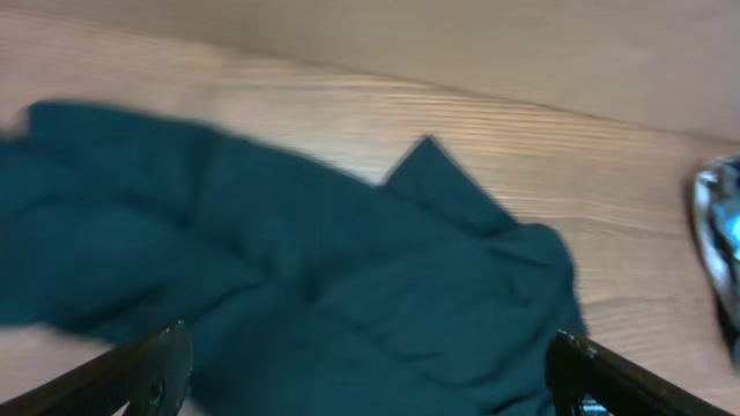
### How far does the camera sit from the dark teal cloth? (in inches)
Approximately 14.0 inches.

